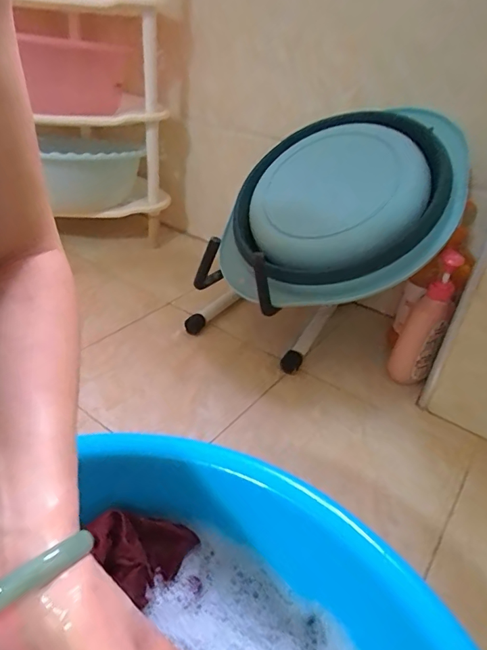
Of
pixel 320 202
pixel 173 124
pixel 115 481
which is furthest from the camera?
pixel 173 124

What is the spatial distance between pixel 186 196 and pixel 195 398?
633 mm

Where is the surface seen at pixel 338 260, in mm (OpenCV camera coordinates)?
(145, -99, 685)

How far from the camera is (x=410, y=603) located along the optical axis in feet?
0.973

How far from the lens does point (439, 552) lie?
517 mm

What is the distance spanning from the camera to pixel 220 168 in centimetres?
103.6

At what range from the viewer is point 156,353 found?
792 mm

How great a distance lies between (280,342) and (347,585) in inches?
21.37

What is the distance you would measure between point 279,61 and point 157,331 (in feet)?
1.820

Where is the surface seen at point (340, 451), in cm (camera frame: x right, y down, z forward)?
(13.7, 17.9, 63.4)

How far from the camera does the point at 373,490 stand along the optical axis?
0.585 metres

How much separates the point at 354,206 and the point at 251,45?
421mm

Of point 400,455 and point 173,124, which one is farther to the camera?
point 173,124

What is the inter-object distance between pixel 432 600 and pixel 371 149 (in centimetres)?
59.3

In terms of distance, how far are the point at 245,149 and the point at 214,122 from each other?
0.411 ft

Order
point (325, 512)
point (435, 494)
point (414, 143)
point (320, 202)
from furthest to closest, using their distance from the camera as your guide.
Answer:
point (320, 202)
point (414, 143)
point (435, 494)
point (325, 512)

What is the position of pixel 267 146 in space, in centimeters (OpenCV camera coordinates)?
(4.9, -36.1, 90.9)

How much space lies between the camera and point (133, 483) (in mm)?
396

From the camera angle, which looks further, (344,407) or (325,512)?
(344,407)

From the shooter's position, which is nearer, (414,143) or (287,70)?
(414,143)

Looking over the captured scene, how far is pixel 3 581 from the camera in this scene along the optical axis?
0.217 metres

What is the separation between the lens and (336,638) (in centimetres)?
34.2

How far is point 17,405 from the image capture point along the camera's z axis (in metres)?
0.268
